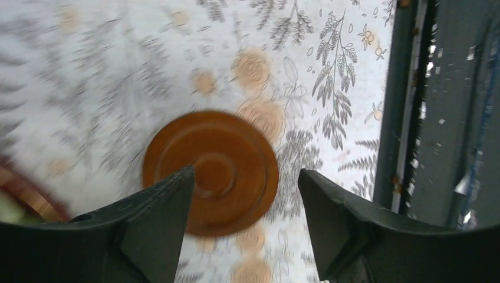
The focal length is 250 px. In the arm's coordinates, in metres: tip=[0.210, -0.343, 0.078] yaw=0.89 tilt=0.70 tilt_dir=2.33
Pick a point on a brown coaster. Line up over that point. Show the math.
Brown coaster: at (209, 141)
Where the gripper would land: (241, 155)
Offset right in the image ≈ -0.026 m
Offset up in the image ≈ 0.013 m
Image right, in the arm's axes = (cos(yaw), sin(yaw)) = (cos(0.89), sin(0.89)) = (0.629, 0.777)
Image up, in the arm's axes = (-sin(yaw), cos(yaw)) = (-0.777, 0.629)
Move = offset right * image right + offset up * image up = -0.026 * (0.629, 0.777) + 0.013 * (-0.777, 0.629) = (-0.026, -0.012) m
Goal = tip + move = (0.210, -0.343) + (-0.026, -0.012) = (0.184, -0.355) m
Distance to move = sqrt((-0.026)^2 + (-0.012)^2) = 0.029 m
Lined up already (within 0.02 m)? 0.029 >= 0.02, so no
